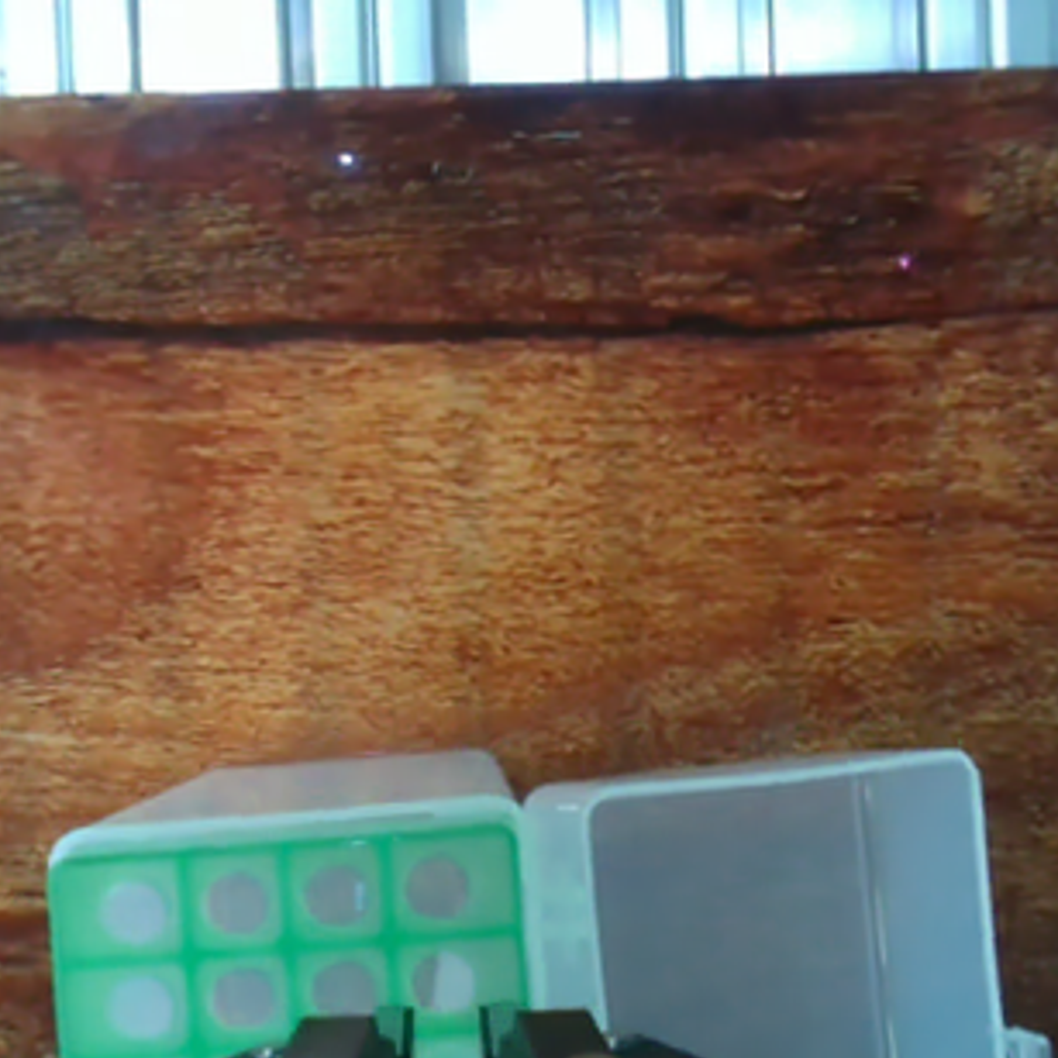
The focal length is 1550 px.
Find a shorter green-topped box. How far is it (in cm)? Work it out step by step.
Location: (291, 894)
Edge pixels: (57, 955), (520, 910)
Span in pixels = sqrt((520 - 57)**2 + (955 - 910)**2) = 465 px
Real span ~ 8.3 cm
Depth = focal length * real span / span in pixels = 1550 * 8.3 / 465 = 27.7 cm
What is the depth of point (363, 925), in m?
0.27
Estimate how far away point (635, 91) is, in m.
0.41
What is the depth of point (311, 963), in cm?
27.5
